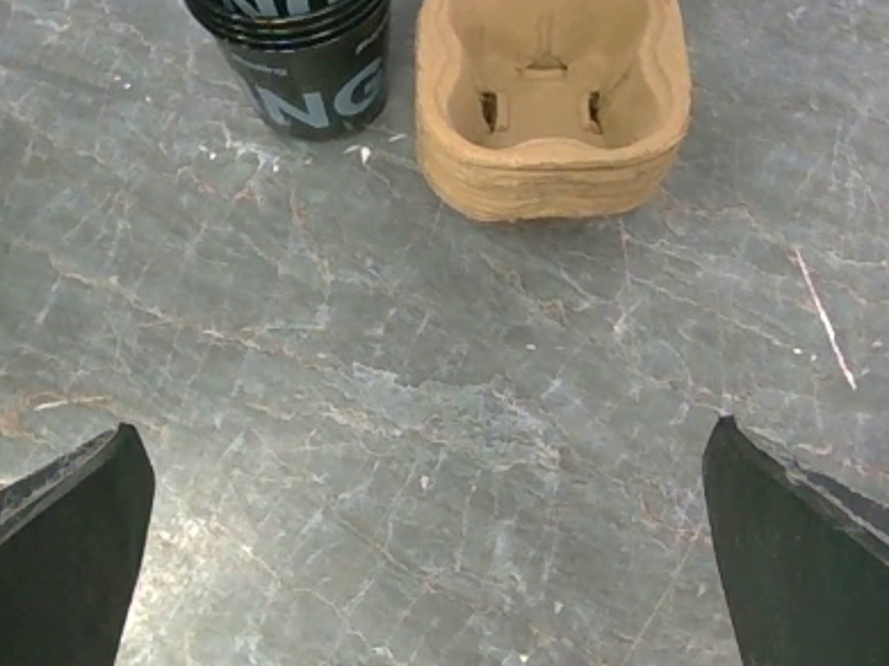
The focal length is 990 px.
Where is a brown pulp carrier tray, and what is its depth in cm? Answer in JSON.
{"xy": [550, 112], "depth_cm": 42.3}
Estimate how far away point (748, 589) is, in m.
0.128
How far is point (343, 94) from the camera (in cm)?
42.3
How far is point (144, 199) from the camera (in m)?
0.459
